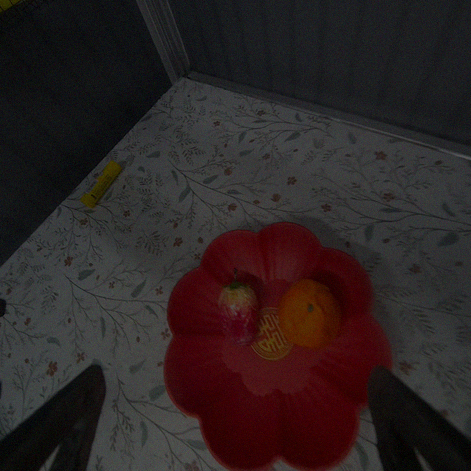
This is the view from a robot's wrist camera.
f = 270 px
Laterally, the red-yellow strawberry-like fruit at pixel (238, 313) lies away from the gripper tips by 0.003 meters to the right.
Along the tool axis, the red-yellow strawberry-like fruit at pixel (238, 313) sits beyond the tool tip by 0.181 meters.
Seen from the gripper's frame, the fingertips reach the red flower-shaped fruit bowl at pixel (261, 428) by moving 0.027 meters to the right, 0.215 meters down and 0.100 meters forward.
